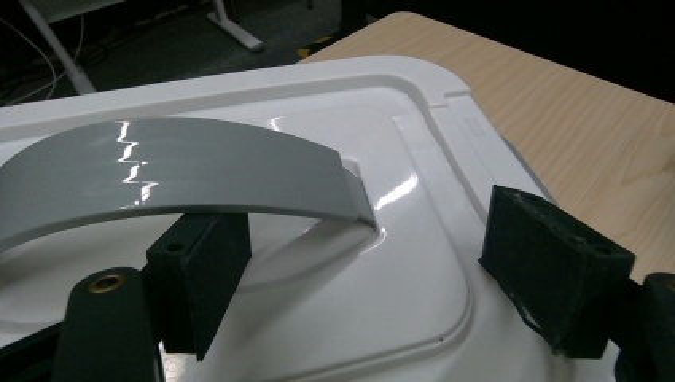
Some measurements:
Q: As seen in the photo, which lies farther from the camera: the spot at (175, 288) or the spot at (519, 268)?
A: The farther one is the spot at (519, 268).
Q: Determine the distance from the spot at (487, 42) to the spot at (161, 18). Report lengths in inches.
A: Just about 85.0 inches.
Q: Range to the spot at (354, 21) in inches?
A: Maybe 59.5 inches.
